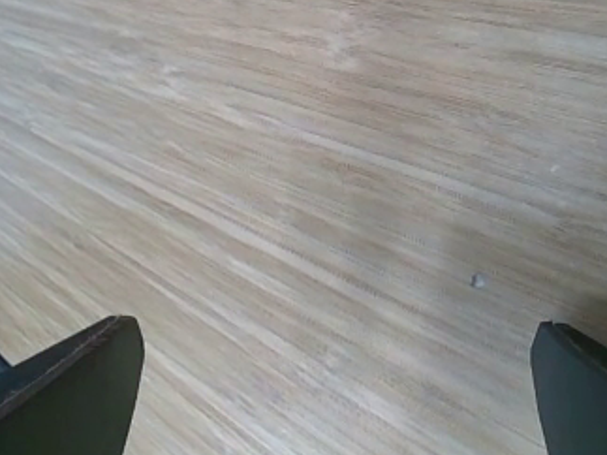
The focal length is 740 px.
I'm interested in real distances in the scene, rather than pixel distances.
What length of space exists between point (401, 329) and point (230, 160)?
0.08m

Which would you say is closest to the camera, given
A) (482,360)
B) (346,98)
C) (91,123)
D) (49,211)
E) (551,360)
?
(551,360)

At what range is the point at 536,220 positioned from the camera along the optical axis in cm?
14.8

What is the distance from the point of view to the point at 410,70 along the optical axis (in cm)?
16.7

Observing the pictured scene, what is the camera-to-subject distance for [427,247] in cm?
17.0

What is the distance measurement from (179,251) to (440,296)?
0.11m

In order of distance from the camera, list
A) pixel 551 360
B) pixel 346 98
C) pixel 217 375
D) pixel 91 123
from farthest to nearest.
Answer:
pixel 91 123 > pixel 217 375 > pixel 346 98 > pixel 551 360

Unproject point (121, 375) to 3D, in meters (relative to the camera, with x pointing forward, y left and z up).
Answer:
(0.142, 0.035, -0.028)

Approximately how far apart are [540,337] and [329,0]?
0.312 feet

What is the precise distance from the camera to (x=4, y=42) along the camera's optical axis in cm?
32.9

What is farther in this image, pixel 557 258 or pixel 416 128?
pixel 416 128

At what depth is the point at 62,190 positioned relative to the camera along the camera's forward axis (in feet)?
1.00

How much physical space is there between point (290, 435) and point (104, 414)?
0.314 ft

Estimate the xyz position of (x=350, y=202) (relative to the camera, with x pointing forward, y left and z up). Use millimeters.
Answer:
(186, -12, 6)

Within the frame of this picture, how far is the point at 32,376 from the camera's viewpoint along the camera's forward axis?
0.11m

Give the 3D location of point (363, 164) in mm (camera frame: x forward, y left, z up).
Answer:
(181, -15, 15)

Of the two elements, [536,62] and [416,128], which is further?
[416,128]

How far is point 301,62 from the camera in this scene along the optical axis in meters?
0.19

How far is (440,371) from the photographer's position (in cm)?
17.2

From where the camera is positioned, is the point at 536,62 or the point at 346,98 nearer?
the point at 536,62

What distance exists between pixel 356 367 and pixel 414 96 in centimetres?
7.2

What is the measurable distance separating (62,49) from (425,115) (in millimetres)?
179

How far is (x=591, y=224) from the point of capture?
0.456 feet
